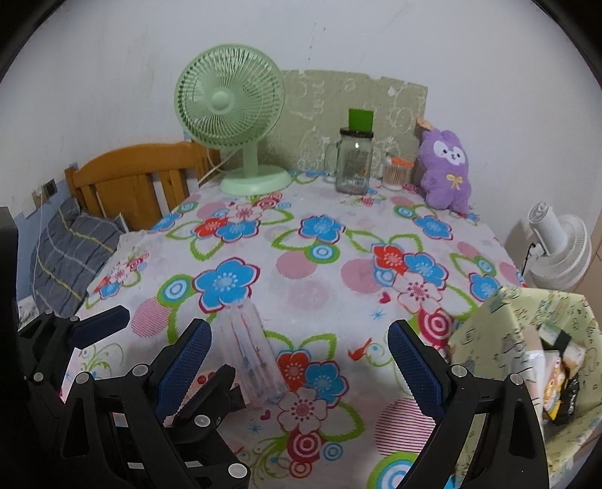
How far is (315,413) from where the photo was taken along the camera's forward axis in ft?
0.52

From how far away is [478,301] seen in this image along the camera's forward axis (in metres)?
0.24

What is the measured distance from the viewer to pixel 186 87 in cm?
30.2

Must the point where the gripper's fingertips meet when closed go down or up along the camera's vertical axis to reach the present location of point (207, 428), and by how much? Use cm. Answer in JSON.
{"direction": "down", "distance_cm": 3.6}

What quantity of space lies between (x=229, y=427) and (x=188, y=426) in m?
0.10

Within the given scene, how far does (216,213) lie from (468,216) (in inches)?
21.93

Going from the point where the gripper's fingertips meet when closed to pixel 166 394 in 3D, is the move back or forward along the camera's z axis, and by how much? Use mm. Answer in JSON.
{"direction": "back", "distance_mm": 68}

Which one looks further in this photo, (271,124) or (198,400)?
(271,124)

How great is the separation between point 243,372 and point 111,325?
11.4cm

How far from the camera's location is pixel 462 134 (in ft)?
1.45

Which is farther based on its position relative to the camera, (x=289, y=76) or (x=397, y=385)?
(x=289, y=76)

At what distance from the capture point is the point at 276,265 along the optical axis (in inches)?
11.84

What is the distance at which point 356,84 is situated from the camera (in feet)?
1.43

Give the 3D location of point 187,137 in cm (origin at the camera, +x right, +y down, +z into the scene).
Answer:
(-33.1, -36.0, 56.4)

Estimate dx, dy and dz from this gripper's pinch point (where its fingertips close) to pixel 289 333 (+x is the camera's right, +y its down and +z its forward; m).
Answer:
(-0.011, 0.038, 0.092)

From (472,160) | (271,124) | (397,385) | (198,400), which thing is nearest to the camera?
(198,400)

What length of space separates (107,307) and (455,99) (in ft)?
2.73

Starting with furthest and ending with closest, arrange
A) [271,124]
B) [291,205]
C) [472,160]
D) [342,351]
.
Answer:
1. [472,160]
2. [291,205]
3. [271,124]
4. [342,351]

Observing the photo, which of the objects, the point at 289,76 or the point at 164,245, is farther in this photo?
the point at 289,76

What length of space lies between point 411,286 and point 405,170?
33.4 cm

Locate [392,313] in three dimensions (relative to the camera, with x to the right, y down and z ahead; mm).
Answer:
(104, 62, 237)

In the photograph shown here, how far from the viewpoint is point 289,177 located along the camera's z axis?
0.53 m

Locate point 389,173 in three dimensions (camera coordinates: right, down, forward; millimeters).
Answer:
(216, -200, 496)

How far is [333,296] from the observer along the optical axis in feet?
0.85

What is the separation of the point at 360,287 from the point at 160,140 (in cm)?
74.0

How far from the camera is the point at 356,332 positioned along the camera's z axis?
22.0 cm

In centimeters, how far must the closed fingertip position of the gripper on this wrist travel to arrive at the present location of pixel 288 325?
10.6
